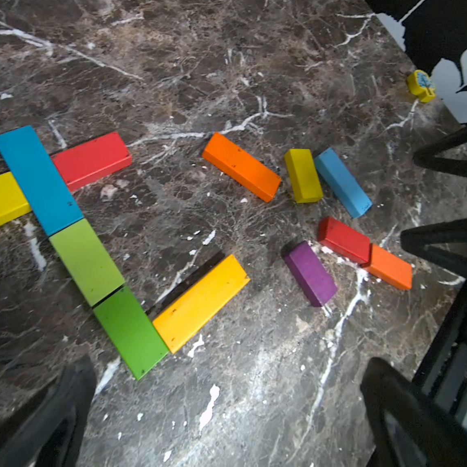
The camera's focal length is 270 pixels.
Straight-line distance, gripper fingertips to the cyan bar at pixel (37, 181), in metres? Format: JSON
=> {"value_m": 0.210}
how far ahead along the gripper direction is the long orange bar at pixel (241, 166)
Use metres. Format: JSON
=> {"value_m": 0.224}
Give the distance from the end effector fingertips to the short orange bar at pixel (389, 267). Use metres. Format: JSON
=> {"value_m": 0.299}
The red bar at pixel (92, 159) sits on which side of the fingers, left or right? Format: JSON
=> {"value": "left"}
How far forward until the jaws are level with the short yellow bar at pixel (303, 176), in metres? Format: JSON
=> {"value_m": 0.245}
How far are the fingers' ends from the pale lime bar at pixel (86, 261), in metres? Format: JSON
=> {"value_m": 0.162}
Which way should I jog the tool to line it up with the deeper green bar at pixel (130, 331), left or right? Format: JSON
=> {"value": "left"}
